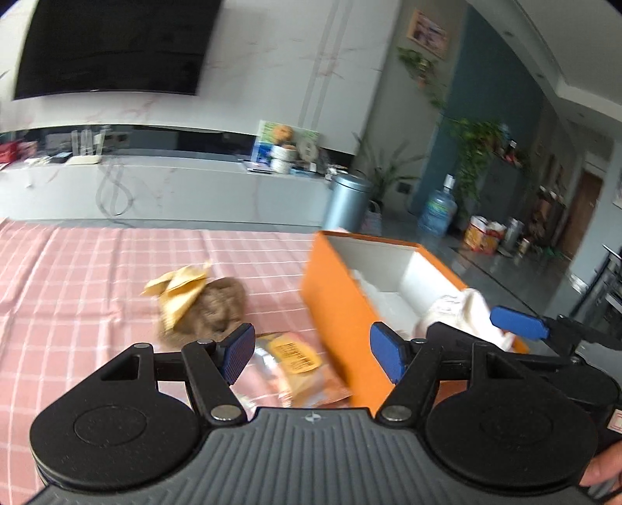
Operator: Does the spot at pixel (313, 284) lie beyond 100 centimetres of the camera? Answer in JSON.
Robot: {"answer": false}
Operator: In the actual world, the spot at pixel (180, 291) is how far from the spot at pixel (494, 146) (centimetres)? Answer in JSON.
Robot: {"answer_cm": 290}
Operator: So how far away from us is the spot at pixel (432, 182) in this picture (centimetres)? Answer in JSON.
Robot: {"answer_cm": 240}
Operator: Distance, the spot at pixel (432, 182) to the spot at pixel (520, 179) (centimetres)? Answer in JSON.
Robot: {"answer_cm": 123}
Operator: I want the one farther from the camera, the spot at pixel (180, 291) or the spot at pixel (520, 179). Answer in JSON.
Robot: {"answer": "spot at pixel (520, 179)"}
Operator: If you stretched a string from the spot at pixel (313, 284) straight to the spot at pixel (407, 219), how long would it be (centimetres)? Answer in JSON.
Robot: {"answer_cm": 227}
